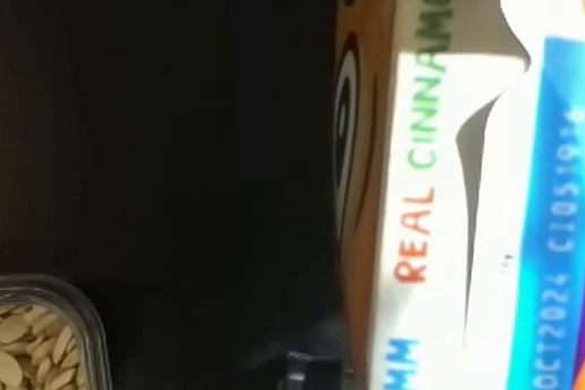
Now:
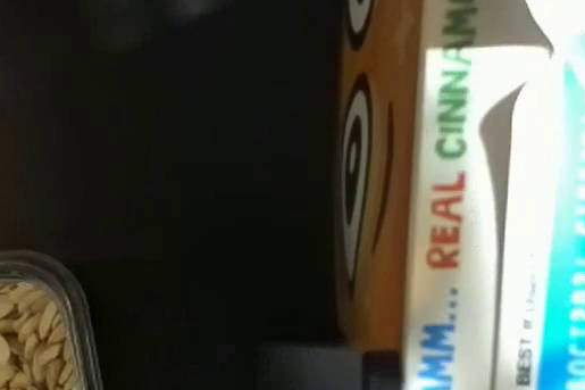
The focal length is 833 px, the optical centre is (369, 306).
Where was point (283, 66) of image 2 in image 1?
[315, 90]
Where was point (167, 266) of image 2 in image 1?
[185, 289]
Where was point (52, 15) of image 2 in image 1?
[80, 26]
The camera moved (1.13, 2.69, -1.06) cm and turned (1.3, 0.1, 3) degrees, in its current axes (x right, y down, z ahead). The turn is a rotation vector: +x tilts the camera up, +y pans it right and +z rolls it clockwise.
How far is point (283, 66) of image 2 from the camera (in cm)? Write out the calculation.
In image 1: (315, 90)
Lens distortion: small
Without the rotation = (315, 90) rotated by (-1.3, -0.1, -3) degrees = (303, 113)
Shift in y = 113 − 66 = 47 px
Pixels from centre = 113 − 306 = -193 px
Depth = (focal length × move down − pixels from centre × move ahead) ÷ shift = (833 × 2.69 − (-193) × (-1.06)) ÷ 47 = (2240.77 − 204.58) ÷ 47 = 2036.19 ÷ 47 = 43.3 cm
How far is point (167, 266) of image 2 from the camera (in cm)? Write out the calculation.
In image 1: (185, 289)
Lens distortion: small
Without the rotation = (185, 289) rotated by (-1.3, -0.1, -3) degrees = (183, 318)
Shift in y = 318 − 266 = 52 px
Pixels from centre = 318 − 306 = 12 px
Depth = (focal length × move down − pixels from centre × move ahead) ÷ shift = (833 × 2.69 − 12 × (-1.06)) ÷ 52 = (2240.77 − (-12.72)) ÷ 52 = 2253.49 ÷ 52 = 43.3 cm
